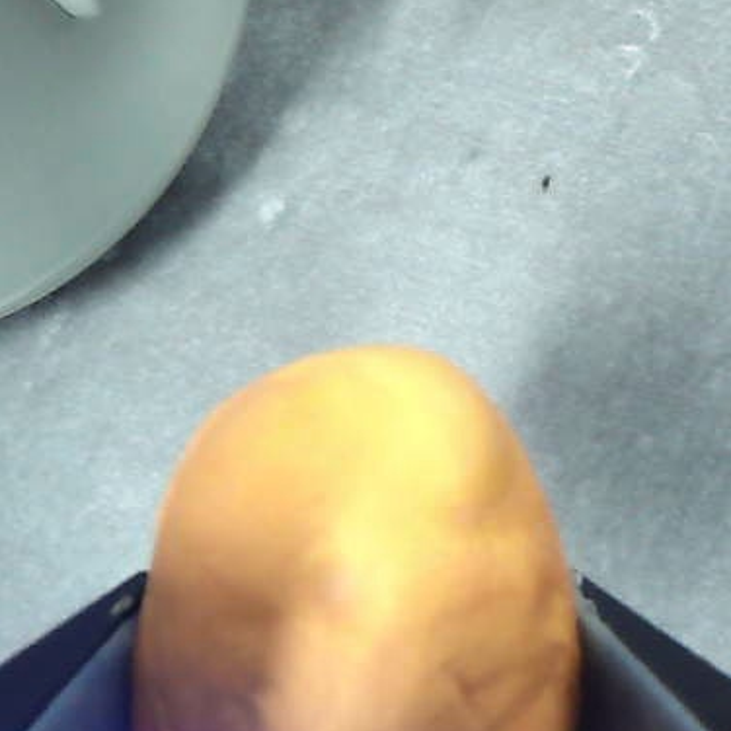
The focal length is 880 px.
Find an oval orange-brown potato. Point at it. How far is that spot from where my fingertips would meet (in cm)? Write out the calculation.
Where the fingertips would meet: pixel (355, 595), depth: about 13.4 cm
Oval orange-brown potato: pixel (351, 605), depth: about 8.9 cm
Forward = object depth - fingertip depth = 8.9 - 13.4 = -4.5 cm
Right of the fingertips: about 0.0 cm
Down from the fingertips: about -0.8 cm
Distance = sqrt(forward^2 + right^2 + down^2) = sqrt((-4.5)^2 + 0.0^2 + (-0.8)^2) = 4.6 cm
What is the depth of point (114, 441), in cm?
28.2
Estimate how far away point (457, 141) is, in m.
0.278
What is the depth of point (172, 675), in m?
0.099
